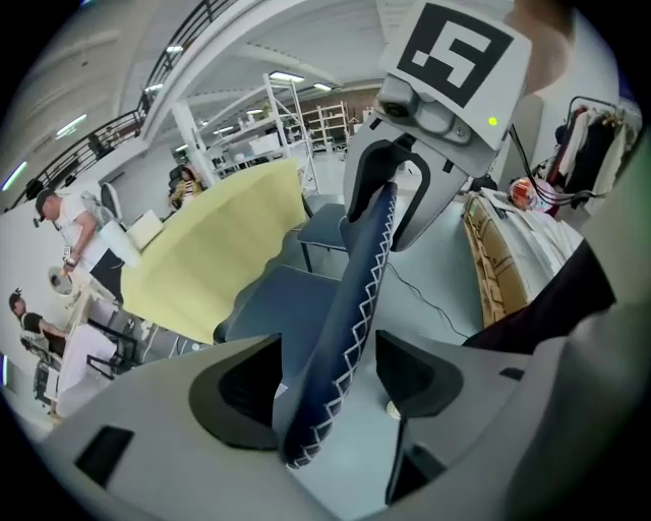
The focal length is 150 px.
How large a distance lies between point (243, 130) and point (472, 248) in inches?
120.76

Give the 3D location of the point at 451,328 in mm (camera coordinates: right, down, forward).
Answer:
(723, 423, 724)

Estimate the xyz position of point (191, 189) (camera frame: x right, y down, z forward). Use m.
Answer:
(-2.250, -1.105, 1.912)

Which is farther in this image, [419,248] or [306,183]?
[306,183]

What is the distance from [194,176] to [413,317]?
3304 millimetres

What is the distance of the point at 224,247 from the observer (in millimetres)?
605

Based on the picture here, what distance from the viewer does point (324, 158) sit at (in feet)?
16.57

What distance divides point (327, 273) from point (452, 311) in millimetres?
893

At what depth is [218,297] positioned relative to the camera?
2.050ft

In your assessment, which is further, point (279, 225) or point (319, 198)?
point (319, 198)

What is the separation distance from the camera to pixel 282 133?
1590 millimetres

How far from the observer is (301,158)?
7.304 ft

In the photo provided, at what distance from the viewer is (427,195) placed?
10.8 centimetres

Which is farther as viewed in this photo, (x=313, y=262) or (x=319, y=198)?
(x=319, y=198)

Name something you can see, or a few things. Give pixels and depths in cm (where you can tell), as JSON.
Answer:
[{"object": "table", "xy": [215, 255], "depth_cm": 57.0}, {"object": "backrest", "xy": [351, 306]}]

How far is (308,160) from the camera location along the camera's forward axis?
2.31m

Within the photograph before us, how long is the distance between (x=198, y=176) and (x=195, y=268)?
2.52 m

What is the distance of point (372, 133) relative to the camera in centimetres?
11.4
